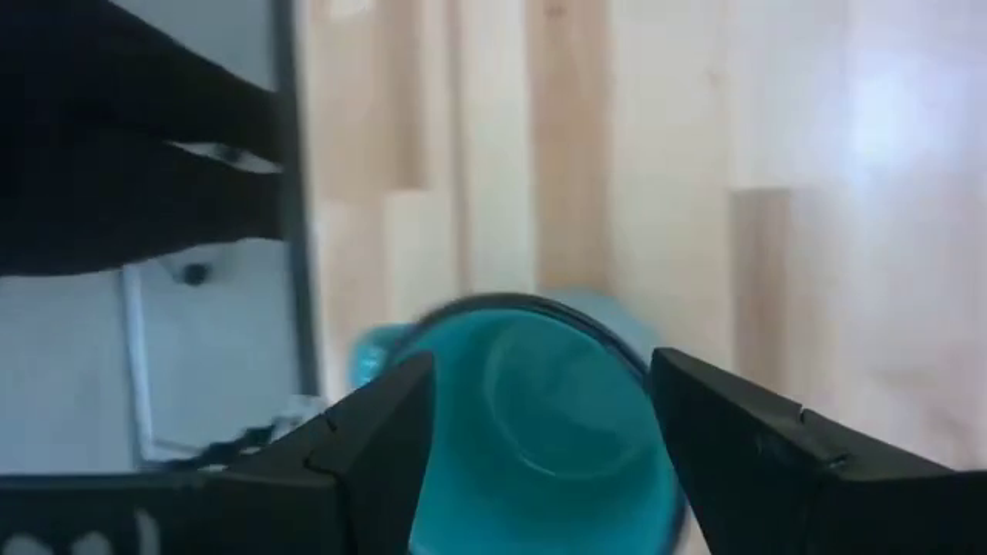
Q1. The bright blue mug is how far from the camera? Use a full sentence.
A1. The camera depth at the bright blue mug is 24.7cm.

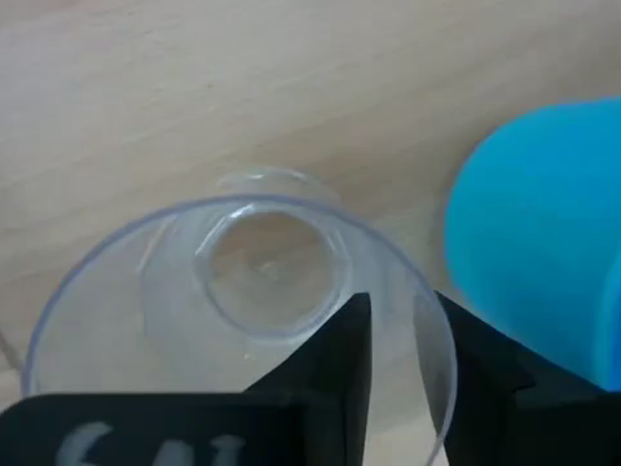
Q2. The bright blue mug seen at <604, 215> is how far from the camera? Use a full sentence.
A2. The camera depth at the bright blue mug seen at <604, 215> is 7.3cm.

